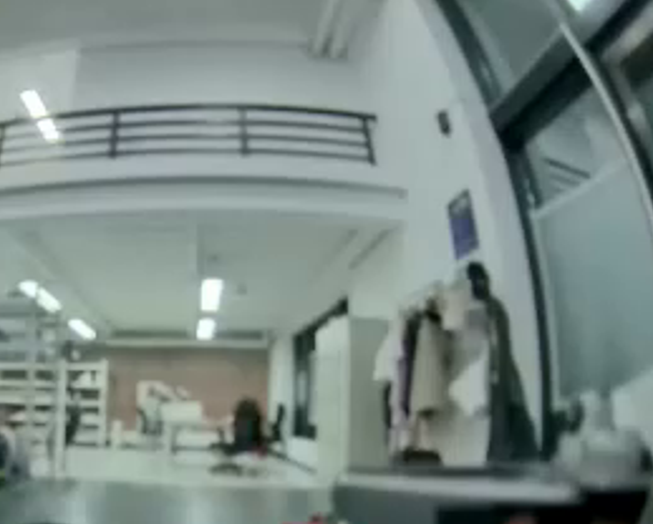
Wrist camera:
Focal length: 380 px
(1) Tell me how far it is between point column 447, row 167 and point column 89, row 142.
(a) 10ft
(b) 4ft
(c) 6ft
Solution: a
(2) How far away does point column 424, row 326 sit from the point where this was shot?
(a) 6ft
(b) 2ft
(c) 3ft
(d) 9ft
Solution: d
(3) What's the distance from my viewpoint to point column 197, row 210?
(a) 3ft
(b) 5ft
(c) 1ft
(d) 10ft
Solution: d
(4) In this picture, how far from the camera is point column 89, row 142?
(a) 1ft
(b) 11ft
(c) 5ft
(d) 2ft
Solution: b
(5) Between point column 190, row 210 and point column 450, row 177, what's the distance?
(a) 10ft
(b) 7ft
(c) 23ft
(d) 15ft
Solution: b
